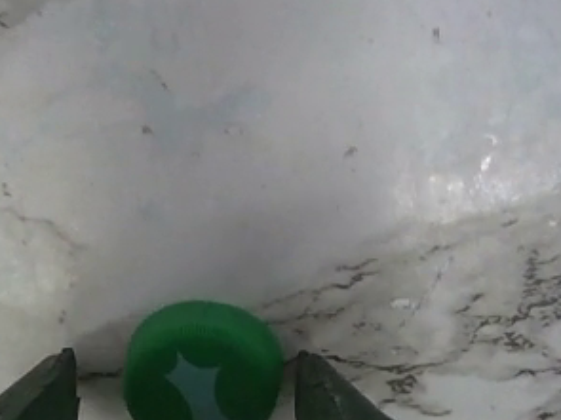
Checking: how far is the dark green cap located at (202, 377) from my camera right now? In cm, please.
14.1 centimetres

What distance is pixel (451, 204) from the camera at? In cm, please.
14.1 centimetres

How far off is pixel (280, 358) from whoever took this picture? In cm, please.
14.9 centimetres

